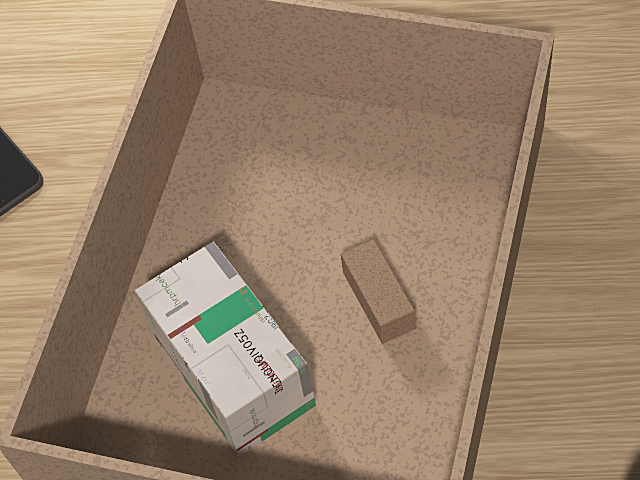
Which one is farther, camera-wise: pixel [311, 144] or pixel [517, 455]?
pixel [311, 144]
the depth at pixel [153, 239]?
1.083 m
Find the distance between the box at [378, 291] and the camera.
1.007 m
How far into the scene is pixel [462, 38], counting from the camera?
1.028 m
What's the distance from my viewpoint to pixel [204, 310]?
0.962 m
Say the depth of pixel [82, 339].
0.979 m
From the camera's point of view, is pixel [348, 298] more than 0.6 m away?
yep
